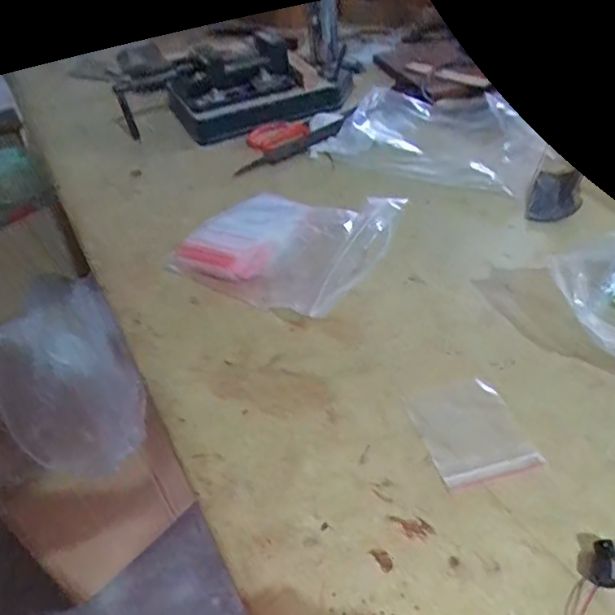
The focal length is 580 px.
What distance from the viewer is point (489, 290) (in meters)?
0.48

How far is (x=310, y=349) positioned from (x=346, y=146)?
1.134 feet

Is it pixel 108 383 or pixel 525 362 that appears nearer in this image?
pixel 525 362

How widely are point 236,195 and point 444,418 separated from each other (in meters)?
0.41

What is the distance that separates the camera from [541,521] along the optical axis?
1.044 feet

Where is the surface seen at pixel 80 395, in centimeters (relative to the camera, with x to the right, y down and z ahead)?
(-30.3, 11.8, 76.9)

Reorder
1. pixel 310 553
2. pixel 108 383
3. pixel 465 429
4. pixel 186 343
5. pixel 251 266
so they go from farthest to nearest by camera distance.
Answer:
pixel 108 383, pixel 251 266, pixel 186 343, pixel 465 429, pixel 310 553

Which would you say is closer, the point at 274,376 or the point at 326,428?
the point at 326,428

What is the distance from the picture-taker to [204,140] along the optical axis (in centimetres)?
75.4

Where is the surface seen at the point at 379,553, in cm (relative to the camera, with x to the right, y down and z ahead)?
(3.9, 13.4, 31.3)

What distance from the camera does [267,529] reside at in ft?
1.07

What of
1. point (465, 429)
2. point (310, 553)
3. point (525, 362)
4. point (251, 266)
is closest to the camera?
point (310, 553)

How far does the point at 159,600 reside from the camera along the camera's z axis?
3.254 feet

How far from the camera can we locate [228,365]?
0.44m

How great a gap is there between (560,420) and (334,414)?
0.482ft

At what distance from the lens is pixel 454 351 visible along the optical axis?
1.418 ft

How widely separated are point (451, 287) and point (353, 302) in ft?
0.28

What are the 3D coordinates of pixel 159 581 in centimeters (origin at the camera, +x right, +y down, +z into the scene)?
(-27.5, 50.8, 106.9)

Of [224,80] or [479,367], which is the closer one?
[479,367]

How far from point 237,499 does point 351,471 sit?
0.07 metres

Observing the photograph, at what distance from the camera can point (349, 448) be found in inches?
14.65

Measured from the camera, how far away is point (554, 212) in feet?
1.75

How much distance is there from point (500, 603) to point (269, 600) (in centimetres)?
11.7
